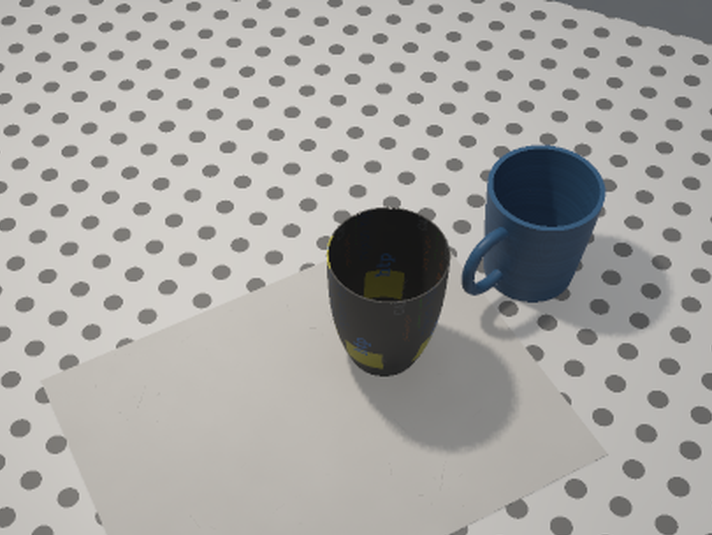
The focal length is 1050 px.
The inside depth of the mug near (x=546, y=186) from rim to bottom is 94 mm.
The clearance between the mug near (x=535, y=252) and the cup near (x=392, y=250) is 23 mm.
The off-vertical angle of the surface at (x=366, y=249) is 3 deg.
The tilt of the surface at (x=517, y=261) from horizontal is 85 deg.
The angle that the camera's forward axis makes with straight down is 39 deg.
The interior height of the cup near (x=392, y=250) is 115 mm.
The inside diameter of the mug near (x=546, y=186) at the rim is 81 mm.
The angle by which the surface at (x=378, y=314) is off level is 89 deg.
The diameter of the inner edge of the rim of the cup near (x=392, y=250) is 85 mm.
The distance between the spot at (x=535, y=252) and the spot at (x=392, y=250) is 108 mm.
